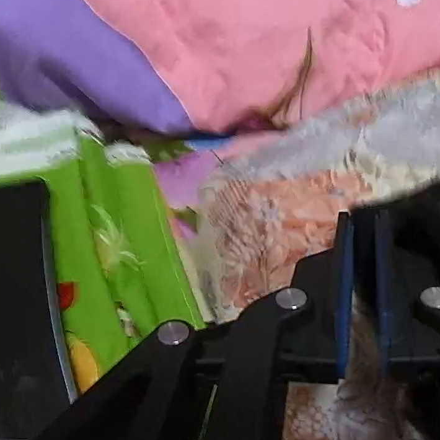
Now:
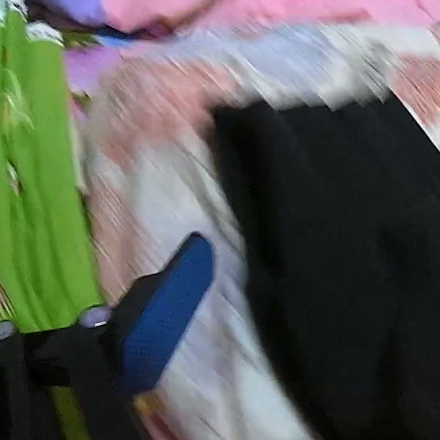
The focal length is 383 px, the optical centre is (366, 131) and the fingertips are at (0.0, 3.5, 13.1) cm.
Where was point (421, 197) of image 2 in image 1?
out of view
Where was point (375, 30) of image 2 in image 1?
out of view
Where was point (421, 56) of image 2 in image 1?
out of view
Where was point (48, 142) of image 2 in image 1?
[158, 275]
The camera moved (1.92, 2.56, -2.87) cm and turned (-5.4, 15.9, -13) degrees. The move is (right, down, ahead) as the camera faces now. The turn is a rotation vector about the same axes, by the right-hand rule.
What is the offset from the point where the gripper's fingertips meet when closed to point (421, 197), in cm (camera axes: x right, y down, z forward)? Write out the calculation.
Match in image 1: out of view, so can't triangulate
Estimated depth ≈ 19.0 cm
Right of the camera = (x − centre x) × depth / focal length = (421 − 366) × 19.0 / 383 = 2.7 cm
Down from the camera = (y − centre y) × depth / focal length = (197 − 131) × 19.0 / 383 = 3.3 cm
From the fingertips = (right, down, depth) − fingertips = (2.7, 3.3, 19.0) − (0.0, 3.5, 13.1) = (2.7, -0.2, 5.9) cm
Is that point where the fingertips would close? no
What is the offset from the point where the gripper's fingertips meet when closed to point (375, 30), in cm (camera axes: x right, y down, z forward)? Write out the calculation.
Match in image 1: out of view, so can't triangulate
Estimated depth ≈ 34.5 cm
Right of the camera ≈ 0.8 cm
Down from the camera ≈ -9.3 cm
From the fingertips = (right, down, depth) − fingertips = (0.8, -9.3, 34.5) − (0.0, 3.5, 13.1) = (0.8, -12.8, 21.4) cm
Is that point where the fingertips would close? no
